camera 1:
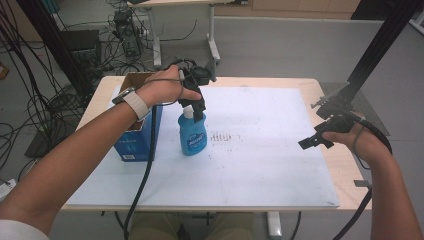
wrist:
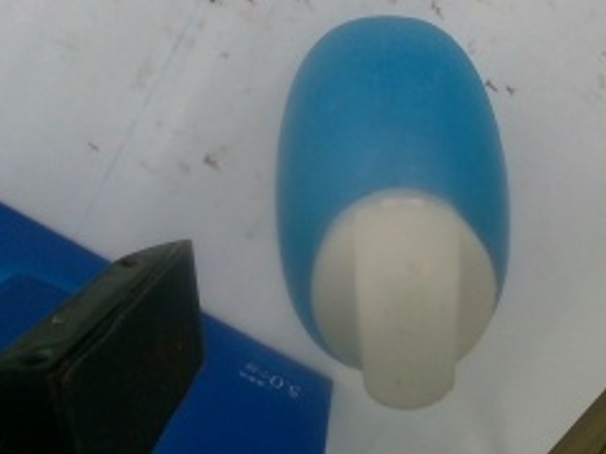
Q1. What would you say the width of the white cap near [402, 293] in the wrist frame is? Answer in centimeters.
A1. 3.1 centimetres

